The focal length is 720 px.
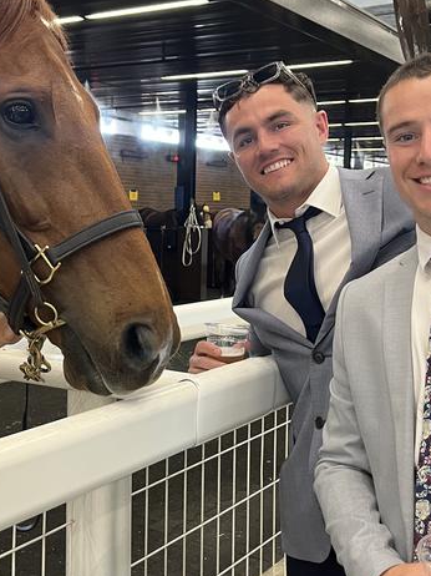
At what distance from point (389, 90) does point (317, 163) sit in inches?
16.8

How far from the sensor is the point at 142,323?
1.27 m

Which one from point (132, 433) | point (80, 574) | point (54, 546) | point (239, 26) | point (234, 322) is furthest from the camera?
point (239, 26)

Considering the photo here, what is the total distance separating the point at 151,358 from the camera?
122 cm

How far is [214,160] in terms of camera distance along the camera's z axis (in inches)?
796

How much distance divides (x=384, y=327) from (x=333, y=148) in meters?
21.8

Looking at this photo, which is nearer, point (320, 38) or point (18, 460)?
point (18, 460)

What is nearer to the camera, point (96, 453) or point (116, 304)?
point (96, 453)

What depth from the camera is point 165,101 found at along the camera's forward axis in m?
14.8

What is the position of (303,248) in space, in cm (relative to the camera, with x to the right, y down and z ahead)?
(19, -8, 154)

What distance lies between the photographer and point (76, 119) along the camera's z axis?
1340 mm

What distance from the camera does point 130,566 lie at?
127cm

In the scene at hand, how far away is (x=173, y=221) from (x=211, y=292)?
1604 millimetres

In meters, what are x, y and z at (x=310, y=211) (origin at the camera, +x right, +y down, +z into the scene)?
(0.21, -0.17, 1.58)

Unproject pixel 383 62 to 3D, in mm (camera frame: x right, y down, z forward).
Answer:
(2264, -3048, 9698)

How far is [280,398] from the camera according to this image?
1.47 metres

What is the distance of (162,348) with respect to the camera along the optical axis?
124cm

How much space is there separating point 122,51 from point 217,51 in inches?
50.9

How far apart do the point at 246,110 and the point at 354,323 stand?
63cm

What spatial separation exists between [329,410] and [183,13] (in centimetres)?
683

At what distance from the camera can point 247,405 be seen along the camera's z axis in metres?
1.33

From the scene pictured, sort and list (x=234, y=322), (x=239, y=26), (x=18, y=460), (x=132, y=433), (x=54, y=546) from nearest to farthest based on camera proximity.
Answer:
(x=18, y=460), (x=132, y=433), (x=234, y=322), (x=54, y=546), (x=239, y=26)

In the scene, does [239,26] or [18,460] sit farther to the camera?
[239,26]
